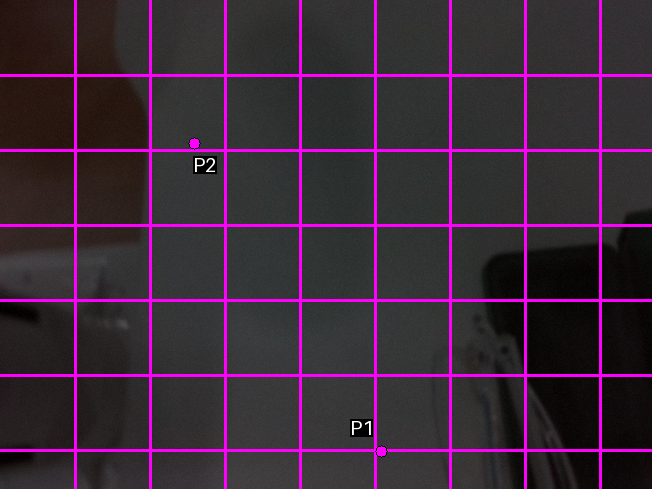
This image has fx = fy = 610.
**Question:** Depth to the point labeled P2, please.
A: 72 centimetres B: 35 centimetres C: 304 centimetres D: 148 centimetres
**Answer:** B

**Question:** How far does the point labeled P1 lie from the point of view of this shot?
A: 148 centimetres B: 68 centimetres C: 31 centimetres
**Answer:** C

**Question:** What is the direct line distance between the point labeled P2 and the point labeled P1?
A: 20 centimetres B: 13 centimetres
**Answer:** A

